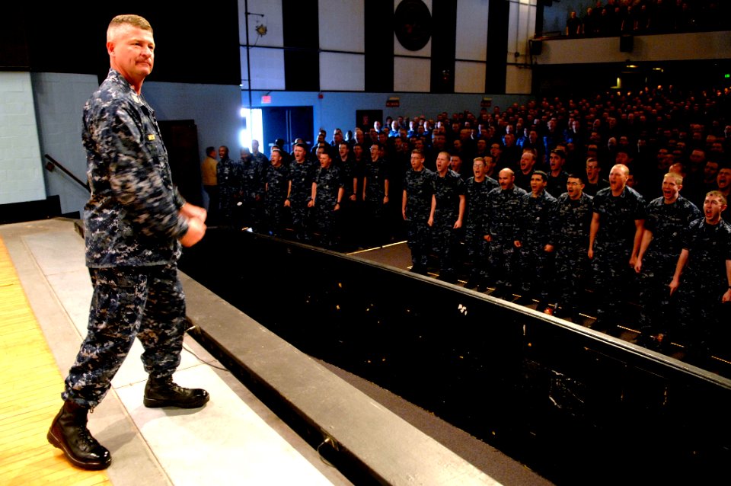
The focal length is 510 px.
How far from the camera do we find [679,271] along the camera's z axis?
4.98 m

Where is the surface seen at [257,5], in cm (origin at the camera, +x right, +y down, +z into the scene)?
(-273, -601, 1300)

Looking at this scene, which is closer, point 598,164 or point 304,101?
point 598,164

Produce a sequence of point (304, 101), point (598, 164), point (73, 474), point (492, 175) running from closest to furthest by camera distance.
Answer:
1. point (73, 474)
2. point (598, 164)
3. point (492, 175)
4. point (304, 101)

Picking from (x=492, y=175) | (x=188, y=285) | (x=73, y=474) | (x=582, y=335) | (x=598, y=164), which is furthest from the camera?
(x=492, y=175)

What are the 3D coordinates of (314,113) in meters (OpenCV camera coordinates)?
(-1.49, -3.77, 14.90)

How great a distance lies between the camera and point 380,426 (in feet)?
7.47

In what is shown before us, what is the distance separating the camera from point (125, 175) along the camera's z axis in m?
1.88

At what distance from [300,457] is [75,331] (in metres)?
1.95

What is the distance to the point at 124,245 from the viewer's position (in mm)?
1972

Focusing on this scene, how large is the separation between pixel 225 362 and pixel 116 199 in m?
1.52

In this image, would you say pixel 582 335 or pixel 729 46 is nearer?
pixel 582 335

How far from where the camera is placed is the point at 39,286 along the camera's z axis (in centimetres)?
404

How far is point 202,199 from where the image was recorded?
11.3 meters

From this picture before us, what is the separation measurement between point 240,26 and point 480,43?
1039 centimetres

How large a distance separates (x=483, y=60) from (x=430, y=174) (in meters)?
14.4

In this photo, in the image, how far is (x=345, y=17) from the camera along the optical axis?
15.3 metres

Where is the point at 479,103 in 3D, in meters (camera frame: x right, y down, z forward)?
(4.45, -5.46, 20.03)

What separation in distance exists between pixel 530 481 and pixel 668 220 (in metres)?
3.21

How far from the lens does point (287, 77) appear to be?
14117mm

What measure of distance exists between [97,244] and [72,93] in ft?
22.4

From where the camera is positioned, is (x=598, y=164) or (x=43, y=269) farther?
(x=598, y=164)

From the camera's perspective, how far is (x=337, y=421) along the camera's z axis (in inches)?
90.7
